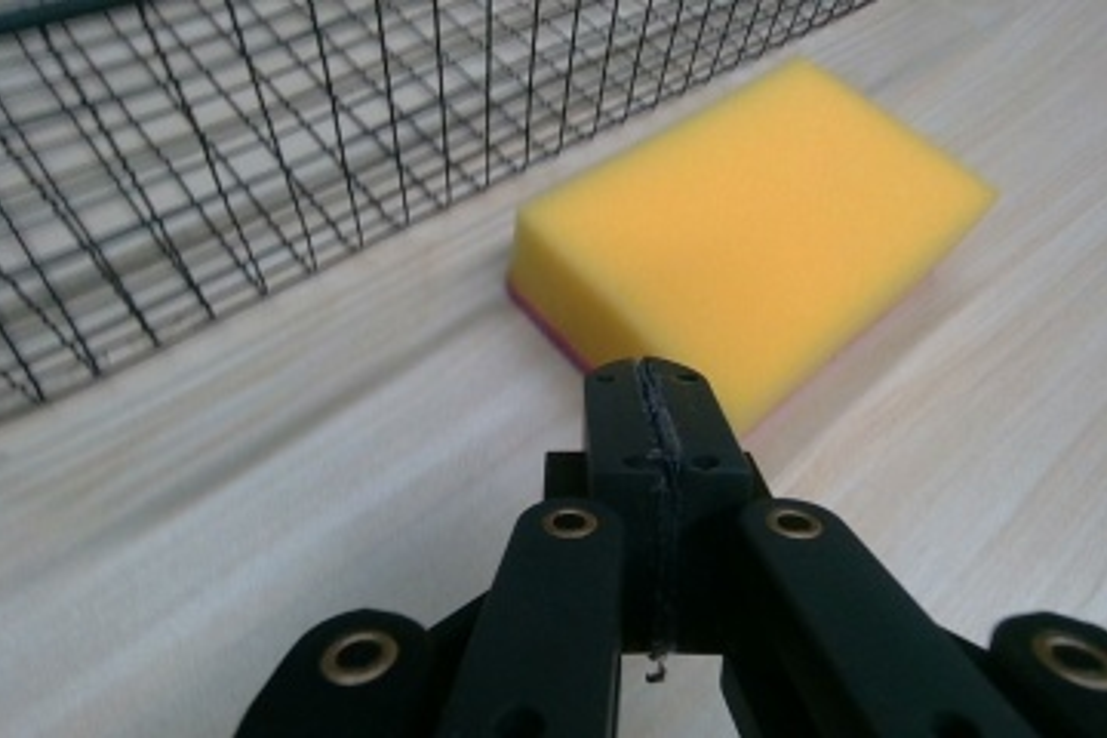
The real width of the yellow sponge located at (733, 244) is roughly 7.0 centimeters.
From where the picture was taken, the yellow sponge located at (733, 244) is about 15.7 centimeters away.
